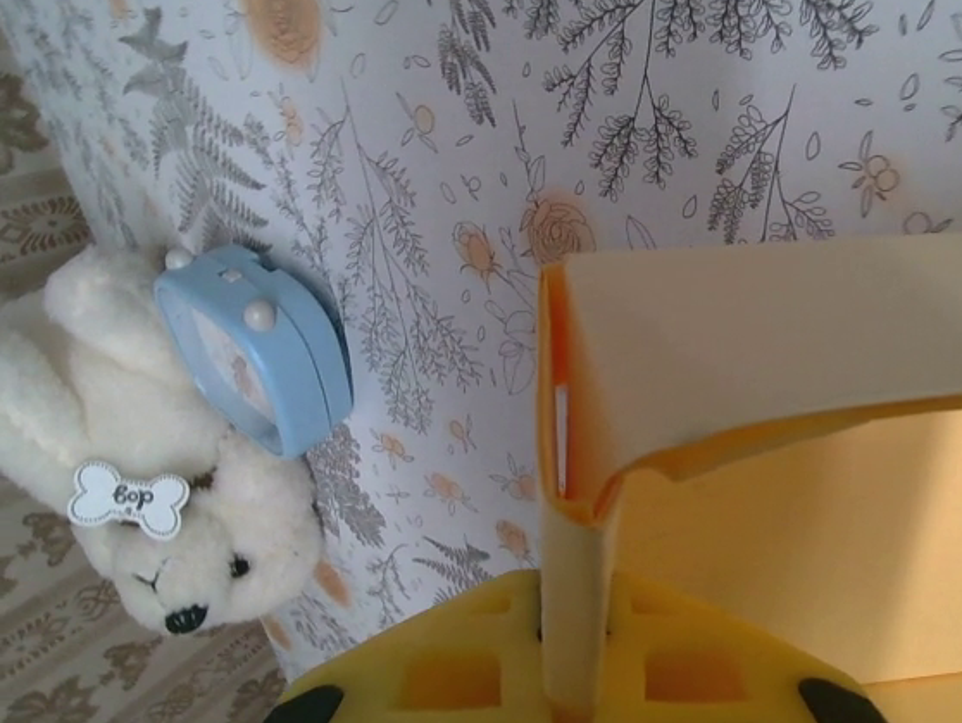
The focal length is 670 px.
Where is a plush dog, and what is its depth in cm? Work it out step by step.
Position in the image: (97, 387)
Edges: (27, 295), (261, 615)
Span in pixels = sqrt((261 - 27)**2 + (615 - 295)**2) = 396 px
Real span ~ 21.7 cm
Depth = focal length * real span / span in pixels = 670 * 21.7 / 396 = 36.7 cm
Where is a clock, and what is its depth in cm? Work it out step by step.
Position in the image: (262, 347)
Edges: (169, 255), (337, 424)
Span in pixels = sqrt((337 - 169)**2 + (424 - 255)**2) = 238 px
Real span ~ 10.6 cm
Depth = focal length * real span / span in pixels = 670 * 10.6 / 238 = 29.8 cm
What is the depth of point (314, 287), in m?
0.316
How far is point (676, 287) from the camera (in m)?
0.079
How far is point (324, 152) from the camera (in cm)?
26.9
